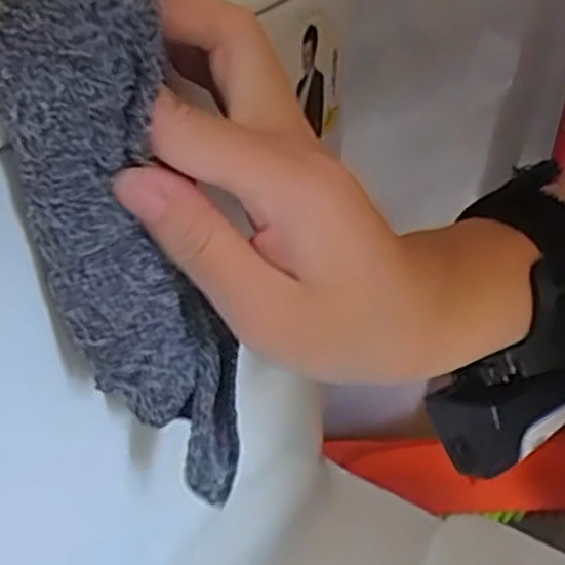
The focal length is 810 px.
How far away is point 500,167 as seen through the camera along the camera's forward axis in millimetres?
579

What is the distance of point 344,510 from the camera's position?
0.503 metres

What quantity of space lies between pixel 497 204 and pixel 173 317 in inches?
4.70

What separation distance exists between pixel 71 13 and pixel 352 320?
0.342 feet

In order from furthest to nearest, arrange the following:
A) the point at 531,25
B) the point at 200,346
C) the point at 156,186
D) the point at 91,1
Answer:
the point at 531,25 → the point at 200,346 → the point at 156,186 → the point at 91,1

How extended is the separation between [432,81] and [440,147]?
5.0 centimetres

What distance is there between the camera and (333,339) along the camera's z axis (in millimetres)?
219

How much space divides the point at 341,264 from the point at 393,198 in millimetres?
381

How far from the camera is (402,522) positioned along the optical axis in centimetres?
49.2

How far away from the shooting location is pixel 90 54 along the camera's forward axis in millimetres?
180

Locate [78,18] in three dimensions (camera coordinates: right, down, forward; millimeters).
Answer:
(-45, -58, 177)

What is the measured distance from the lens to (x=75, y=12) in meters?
0.176

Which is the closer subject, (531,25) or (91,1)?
(91,1)

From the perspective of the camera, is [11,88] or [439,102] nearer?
[11,88]

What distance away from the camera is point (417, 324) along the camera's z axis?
23.0 centimetres

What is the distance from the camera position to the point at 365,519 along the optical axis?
498 mm

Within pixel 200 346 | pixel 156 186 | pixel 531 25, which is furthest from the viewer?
pixel 531 25

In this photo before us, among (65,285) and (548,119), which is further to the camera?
(548,119)

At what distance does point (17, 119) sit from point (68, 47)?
0.066 feet

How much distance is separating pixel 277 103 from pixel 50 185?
65mm

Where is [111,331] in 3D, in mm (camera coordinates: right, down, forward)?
(-48, 14, 228)

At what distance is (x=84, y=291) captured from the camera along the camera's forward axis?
0.219 metres

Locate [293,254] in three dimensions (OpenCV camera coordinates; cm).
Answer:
(0.3, -0.7, 21.0)
